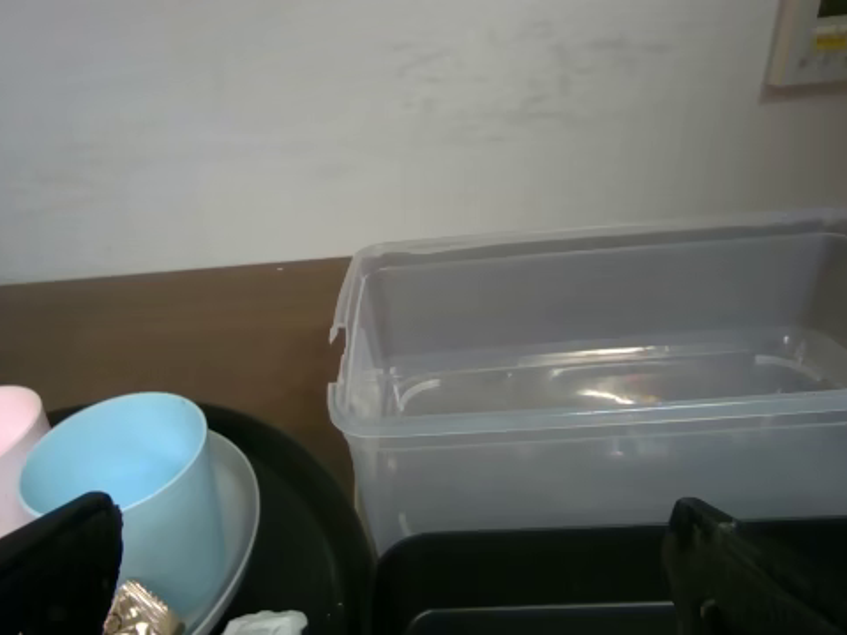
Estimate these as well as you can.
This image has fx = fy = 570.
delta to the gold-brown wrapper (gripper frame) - 10 centimetres left / 13 centimetres down / 9 centimetres forward.
